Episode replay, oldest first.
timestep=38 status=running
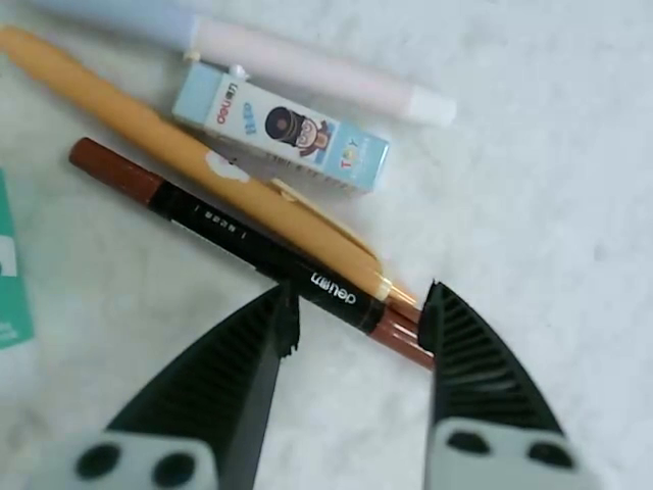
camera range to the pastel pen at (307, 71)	14.9 cm
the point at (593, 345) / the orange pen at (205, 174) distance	14.3 cm
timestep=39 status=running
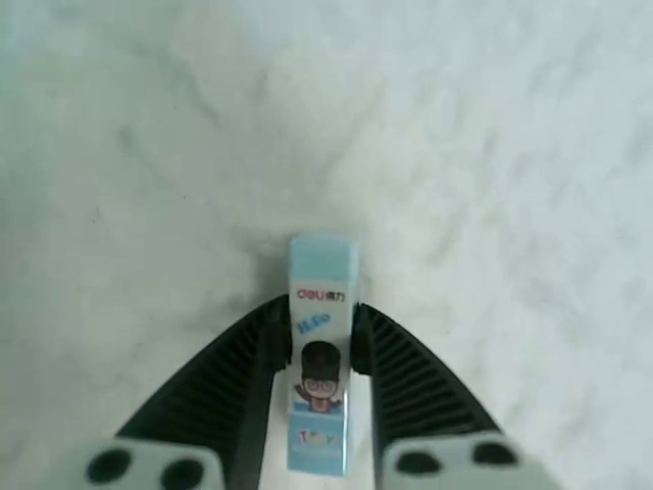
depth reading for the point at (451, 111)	12.3 cm
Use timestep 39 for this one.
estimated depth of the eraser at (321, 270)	11.3 cm
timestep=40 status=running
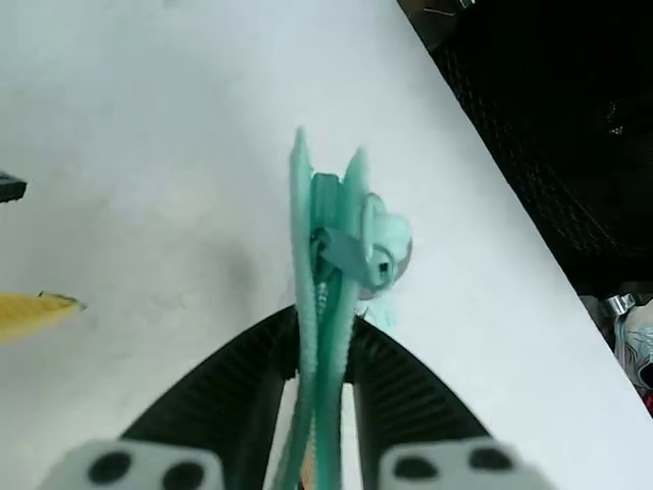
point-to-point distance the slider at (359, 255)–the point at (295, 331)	2.8 cm
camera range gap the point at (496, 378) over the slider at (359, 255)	28.0 cm
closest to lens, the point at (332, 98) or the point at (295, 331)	the point at (295, 331)
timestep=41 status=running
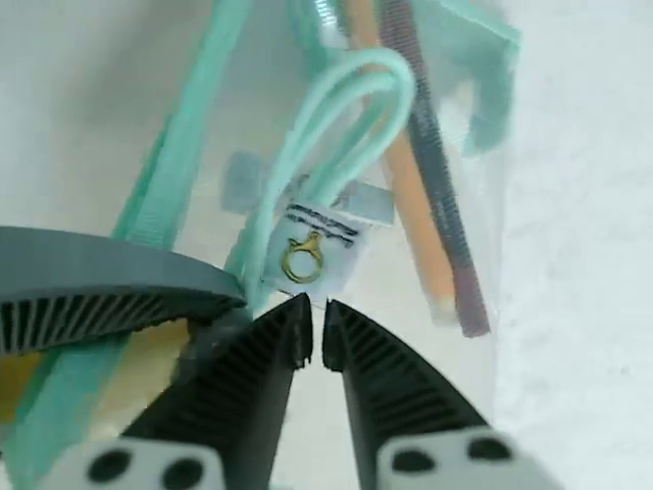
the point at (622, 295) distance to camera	25.0 cm
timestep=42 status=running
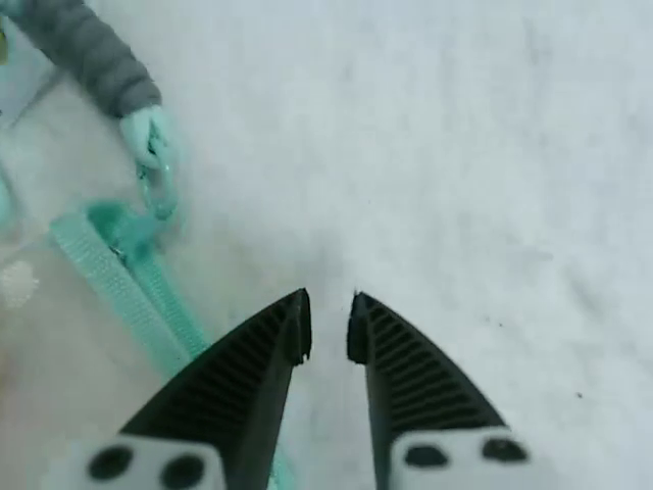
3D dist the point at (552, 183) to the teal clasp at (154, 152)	11.8 cm
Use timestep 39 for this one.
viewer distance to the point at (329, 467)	12.5 cm
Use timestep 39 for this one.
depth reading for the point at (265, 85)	12.1 cm
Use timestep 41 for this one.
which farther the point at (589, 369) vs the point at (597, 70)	the point at (589, 369)
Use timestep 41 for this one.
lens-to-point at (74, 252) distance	9.8 cm
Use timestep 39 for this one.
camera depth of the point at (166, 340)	13.0 cm
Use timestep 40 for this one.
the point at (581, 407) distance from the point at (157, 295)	39.5 cm
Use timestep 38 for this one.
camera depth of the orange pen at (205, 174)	13.7 cm
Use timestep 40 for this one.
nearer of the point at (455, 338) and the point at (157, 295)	the point at (157, 295)
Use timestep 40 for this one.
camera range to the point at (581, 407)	44.0 cm
